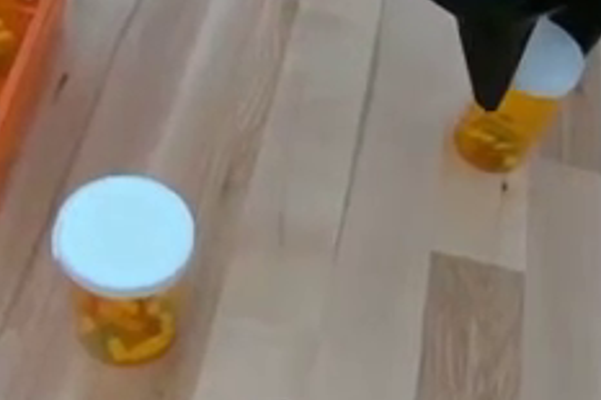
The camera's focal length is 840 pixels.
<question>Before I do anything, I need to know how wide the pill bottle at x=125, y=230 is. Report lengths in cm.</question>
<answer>3.9 centimeters.</answer>
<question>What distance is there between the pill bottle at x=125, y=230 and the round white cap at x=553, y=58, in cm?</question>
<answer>20.7 centimeters.</answer>
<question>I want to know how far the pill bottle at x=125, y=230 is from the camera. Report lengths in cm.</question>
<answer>27.6 centimeters.</answer>
